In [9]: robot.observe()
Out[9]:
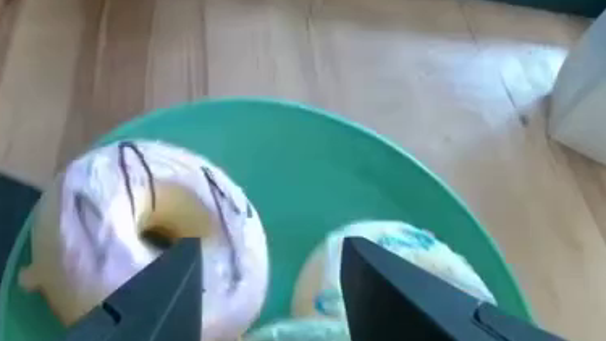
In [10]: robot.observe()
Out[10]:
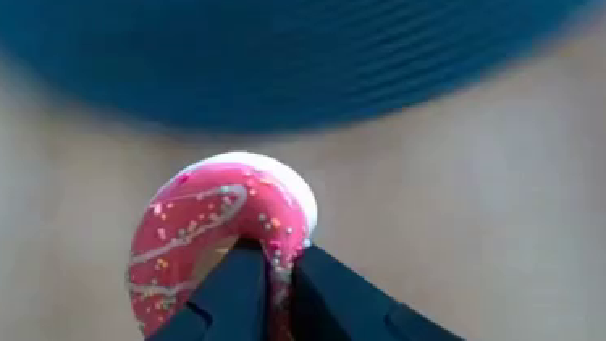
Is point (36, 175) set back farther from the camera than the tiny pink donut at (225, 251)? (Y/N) Y
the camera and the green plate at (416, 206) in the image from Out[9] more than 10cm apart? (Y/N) Y
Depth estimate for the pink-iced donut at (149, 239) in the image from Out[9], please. 17cm
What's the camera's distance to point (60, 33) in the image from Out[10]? 20cm
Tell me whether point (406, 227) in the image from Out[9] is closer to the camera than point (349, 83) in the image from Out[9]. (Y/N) Y
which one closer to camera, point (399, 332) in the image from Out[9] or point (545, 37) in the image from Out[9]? point (399, 332) in the image from Out[9]
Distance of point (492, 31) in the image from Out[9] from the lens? 37cm
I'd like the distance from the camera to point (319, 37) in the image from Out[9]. 31cm
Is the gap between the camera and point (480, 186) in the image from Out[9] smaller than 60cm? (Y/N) Y
